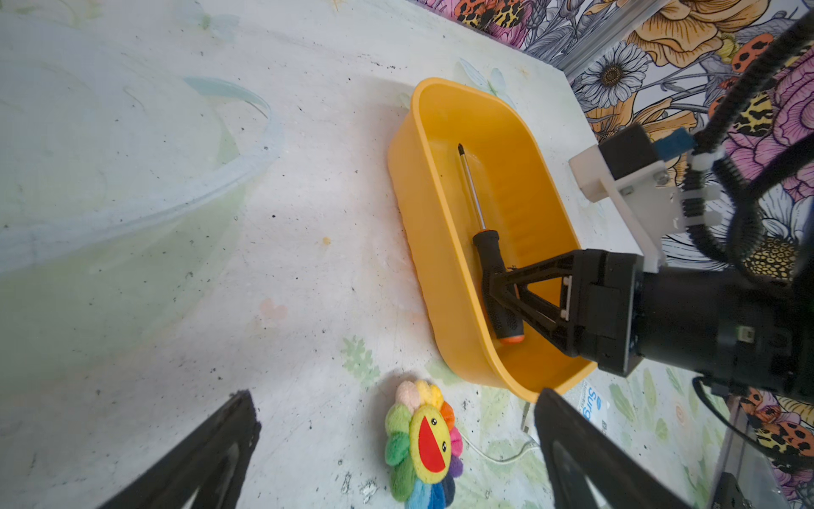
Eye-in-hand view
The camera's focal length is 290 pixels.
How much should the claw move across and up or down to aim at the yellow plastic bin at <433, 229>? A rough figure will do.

right by 0.03 m / up by 0.00 m

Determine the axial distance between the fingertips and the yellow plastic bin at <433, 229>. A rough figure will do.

about 0.13 m

